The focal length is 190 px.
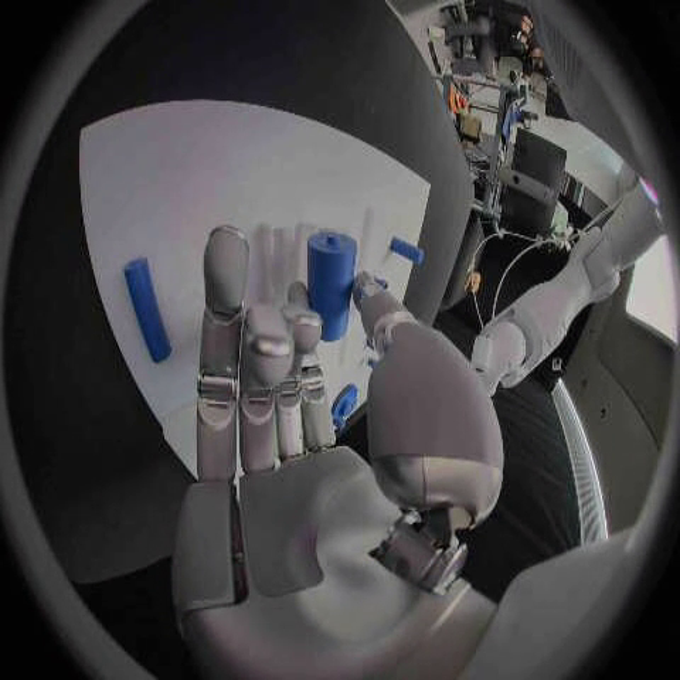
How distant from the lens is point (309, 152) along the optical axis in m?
0.12

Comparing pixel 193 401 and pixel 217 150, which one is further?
pixel 193 401

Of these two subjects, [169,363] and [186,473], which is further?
[186,473]

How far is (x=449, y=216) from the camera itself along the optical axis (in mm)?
370

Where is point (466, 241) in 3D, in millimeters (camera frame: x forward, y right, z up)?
(1078, 920, 544)

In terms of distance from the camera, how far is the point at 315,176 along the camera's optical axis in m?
0.13

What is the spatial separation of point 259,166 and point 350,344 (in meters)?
0.20

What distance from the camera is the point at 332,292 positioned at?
121 millimetres

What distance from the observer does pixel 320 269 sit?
0.376 feet

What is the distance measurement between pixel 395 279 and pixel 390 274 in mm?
29

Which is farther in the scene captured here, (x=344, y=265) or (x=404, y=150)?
(x=404, y=150)

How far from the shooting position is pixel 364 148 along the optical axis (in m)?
0.14

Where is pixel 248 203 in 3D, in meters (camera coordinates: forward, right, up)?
(0.104, -0.056, 0.070)

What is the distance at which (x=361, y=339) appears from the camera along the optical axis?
0.28 m

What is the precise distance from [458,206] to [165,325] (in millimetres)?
591

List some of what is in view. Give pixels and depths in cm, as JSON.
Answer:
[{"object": "blue cylinder", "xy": [329, 284], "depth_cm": 11.8}]

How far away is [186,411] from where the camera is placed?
129 millimetres

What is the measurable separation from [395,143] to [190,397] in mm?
289
